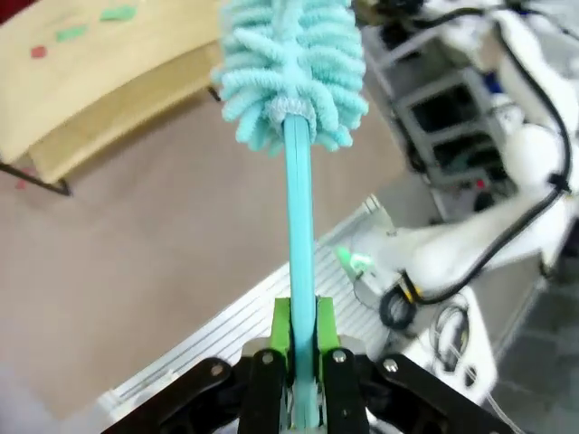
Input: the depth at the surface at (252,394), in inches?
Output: 4 inches
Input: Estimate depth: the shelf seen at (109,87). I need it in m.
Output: 0.32 metres
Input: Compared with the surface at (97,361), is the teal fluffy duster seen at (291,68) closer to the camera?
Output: yes
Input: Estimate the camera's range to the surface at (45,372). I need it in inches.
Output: 21 inches
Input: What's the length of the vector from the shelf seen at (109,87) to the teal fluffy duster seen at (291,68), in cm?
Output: 31 centimetres
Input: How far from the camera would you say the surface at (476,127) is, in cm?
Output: 157 centimetres
